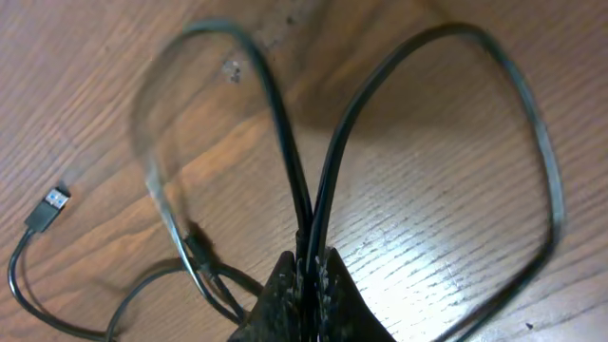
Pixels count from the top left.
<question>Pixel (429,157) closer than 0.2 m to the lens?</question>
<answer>Yes</answer>
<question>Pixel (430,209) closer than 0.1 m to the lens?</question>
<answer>No</answer>
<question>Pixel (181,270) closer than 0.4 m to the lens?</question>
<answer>Yes</answer>
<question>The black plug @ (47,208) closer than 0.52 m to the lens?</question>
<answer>Yes</answer>
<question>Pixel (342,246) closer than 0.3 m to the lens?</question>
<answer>Yes</answer>
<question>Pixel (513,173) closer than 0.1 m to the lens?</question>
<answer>No</answer>
